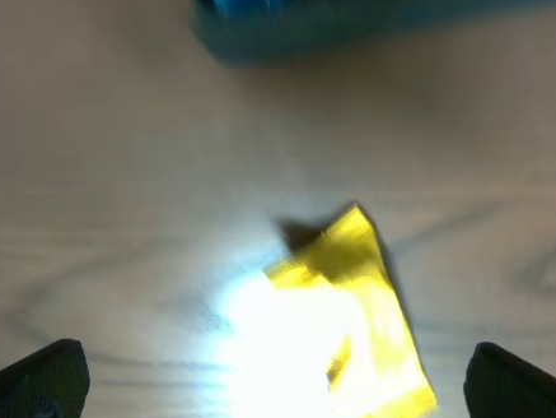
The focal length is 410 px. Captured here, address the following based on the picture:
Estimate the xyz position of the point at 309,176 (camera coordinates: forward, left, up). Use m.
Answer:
(0.227, -0.017, 0.018)

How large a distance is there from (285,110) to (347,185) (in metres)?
0.053

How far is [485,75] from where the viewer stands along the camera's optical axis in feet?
0.709

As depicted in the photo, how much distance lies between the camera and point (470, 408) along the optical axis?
0.305 ft

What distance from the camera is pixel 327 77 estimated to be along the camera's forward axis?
8.62 inches

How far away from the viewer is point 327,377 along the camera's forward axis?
0.244 meters

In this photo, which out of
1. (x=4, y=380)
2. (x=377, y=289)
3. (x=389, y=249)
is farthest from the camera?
(x=389, y=249)

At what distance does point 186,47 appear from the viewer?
21.9 cm

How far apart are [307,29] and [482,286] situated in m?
0.171

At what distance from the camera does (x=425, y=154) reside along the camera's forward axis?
0.224 meters

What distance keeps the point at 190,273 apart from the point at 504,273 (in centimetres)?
17.9

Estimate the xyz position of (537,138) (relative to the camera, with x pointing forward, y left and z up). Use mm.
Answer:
(220, -138, 38)

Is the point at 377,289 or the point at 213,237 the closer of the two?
the point at 377,289

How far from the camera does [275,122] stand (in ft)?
0.733

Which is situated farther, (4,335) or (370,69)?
(4,335)

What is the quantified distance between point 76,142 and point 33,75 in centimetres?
4.2

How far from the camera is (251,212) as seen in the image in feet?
0.760

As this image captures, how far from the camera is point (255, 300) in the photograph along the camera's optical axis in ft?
0.787

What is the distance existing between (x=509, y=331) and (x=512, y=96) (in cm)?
13.2

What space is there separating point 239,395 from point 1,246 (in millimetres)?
168

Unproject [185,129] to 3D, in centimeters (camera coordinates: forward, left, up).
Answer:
(22.6, 5.1, 4.3)

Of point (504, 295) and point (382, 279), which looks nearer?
point (382, 279)

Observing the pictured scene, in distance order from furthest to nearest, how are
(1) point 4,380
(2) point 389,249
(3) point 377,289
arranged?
(2) point 389,249 > (3) point 377,289 > (1) point 4,380
